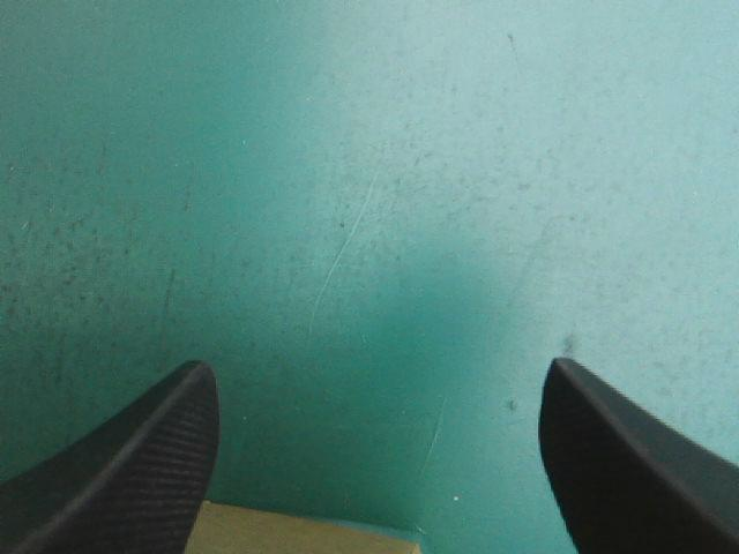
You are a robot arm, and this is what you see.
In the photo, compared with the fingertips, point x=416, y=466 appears lower.
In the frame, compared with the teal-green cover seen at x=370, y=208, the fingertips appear lower.
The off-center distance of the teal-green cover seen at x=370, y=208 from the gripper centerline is 1 mm left.
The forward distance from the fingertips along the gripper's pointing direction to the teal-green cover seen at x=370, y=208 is 161 mm.
